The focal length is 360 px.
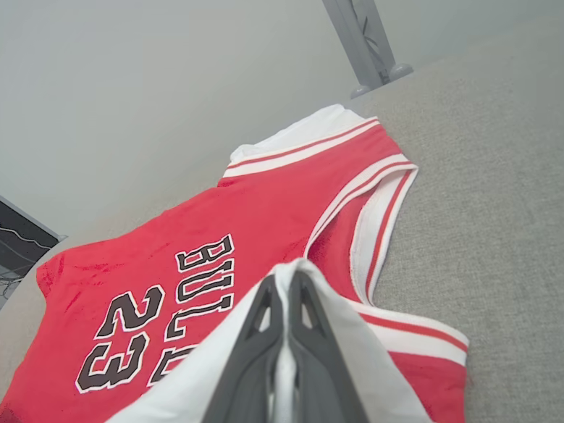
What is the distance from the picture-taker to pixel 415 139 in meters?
0.271

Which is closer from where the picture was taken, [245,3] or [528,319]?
[528,319]

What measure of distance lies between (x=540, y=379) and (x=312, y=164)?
0.213m

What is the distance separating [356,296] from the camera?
0.194 m

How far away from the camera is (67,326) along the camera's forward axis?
34.5cm

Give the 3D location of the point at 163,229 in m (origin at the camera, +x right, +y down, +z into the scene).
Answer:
(-0.124, 0.020, 0.372)

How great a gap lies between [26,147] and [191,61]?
1.640 feet

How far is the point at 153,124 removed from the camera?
2.567 ft

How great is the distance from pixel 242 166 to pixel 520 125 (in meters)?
0.232

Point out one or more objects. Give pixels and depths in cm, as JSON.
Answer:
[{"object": "garment", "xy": [223, 252], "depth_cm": 28.6}]

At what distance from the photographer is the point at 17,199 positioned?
0.998 metres

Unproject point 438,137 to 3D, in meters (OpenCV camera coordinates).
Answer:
(0.109, -0.051, 0.258)

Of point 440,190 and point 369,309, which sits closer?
point 369,309

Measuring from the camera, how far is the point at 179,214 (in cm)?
37.7

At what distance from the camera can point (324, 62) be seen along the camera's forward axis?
0.654 metres

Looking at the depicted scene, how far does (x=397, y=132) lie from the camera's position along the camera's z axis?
289mm

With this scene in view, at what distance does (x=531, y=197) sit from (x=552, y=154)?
3.3 cm

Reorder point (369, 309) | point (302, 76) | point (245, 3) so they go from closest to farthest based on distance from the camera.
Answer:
point (369, 309) < point (245, 3) < point (302, 76)
